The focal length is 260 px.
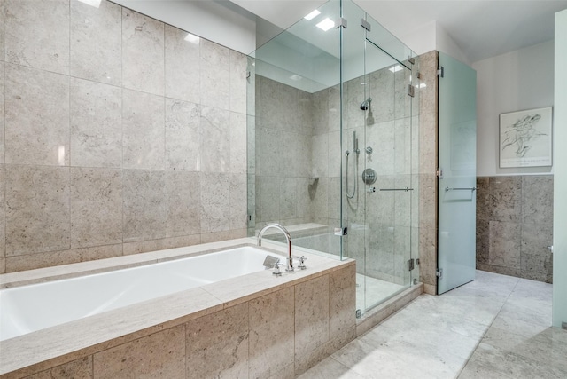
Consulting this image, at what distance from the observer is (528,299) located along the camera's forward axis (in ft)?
8.09

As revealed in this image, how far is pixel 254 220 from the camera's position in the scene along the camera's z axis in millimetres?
2703

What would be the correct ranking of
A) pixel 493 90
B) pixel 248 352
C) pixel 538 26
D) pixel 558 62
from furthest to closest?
pixel 493 90
pixel 538 26
pixel 558 62
pixel 248 352

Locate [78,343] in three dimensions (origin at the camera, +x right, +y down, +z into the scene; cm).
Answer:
(-67, 50, 86)

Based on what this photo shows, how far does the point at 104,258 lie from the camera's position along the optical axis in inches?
73.5

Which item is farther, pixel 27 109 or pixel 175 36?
pixel 175 36

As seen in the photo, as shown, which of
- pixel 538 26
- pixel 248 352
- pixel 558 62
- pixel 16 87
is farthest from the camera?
pixel 538 26

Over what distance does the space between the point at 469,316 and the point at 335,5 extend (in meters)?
2.65

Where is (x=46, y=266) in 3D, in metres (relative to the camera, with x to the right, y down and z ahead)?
(-1.50, 0.49, 1.66)

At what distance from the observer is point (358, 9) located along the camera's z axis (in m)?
2.04

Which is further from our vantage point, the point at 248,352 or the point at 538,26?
the point at 538,26

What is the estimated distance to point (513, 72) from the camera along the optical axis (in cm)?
312

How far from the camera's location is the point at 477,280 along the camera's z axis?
3031 millimetres

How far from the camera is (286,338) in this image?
139cm

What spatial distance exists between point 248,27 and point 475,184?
301cm

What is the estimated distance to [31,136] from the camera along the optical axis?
1.59 meters

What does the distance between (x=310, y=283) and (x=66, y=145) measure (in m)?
1.78

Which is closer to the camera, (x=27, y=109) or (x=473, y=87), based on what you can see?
(x=27, y=109)

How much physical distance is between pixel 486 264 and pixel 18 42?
4.84 meters

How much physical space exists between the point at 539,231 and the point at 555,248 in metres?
1.32

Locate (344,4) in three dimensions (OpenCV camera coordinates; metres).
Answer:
(0.44, -1.32, 1.89)

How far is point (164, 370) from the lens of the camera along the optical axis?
3.26 ft

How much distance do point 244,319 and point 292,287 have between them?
12.7 inches
